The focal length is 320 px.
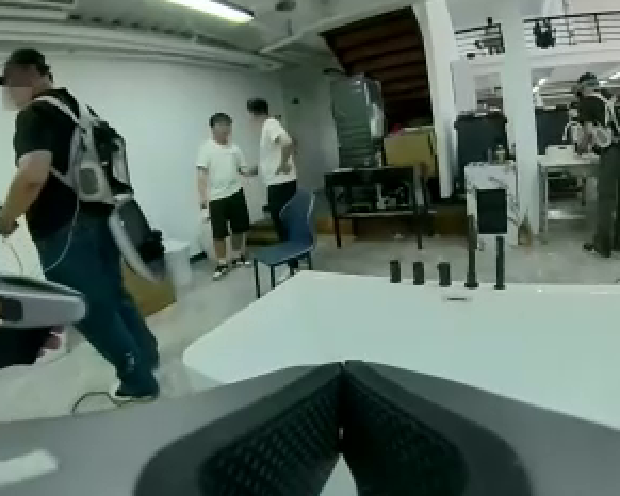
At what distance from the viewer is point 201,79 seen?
151.87 inches

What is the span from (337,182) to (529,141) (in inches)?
79.96

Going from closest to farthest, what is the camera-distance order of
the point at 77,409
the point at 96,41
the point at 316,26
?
1. the point at 77,409
2. the point at 96,41
3. the point at 316,26

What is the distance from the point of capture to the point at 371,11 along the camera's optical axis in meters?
3.025

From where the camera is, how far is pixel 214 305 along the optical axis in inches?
106.64

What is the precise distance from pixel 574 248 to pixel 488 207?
86.6 cm

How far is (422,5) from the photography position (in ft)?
9.382

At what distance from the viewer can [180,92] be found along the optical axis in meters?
3.632

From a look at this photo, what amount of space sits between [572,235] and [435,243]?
4.576 feet

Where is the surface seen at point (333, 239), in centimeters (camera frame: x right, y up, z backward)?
(29.1, 10.5, -405.6)

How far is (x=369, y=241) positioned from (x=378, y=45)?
267.1 cm

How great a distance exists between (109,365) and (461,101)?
514.7cm

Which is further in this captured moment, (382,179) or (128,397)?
(382,179)

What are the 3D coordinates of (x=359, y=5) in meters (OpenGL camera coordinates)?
(0.485, 2.666, -2.928)

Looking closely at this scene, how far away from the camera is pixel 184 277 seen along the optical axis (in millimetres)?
3209

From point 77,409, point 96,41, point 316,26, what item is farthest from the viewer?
point 316,26

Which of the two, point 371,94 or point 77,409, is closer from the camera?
point 77,409

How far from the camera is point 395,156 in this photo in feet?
11.236

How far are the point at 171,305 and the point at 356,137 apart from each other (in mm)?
2799

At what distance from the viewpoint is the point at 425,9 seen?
9.418ft

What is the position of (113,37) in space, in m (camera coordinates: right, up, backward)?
(-1.888, 1.875, -2.420)

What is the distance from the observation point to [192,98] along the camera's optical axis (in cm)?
379.7

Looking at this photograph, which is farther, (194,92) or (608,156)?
(194,92)
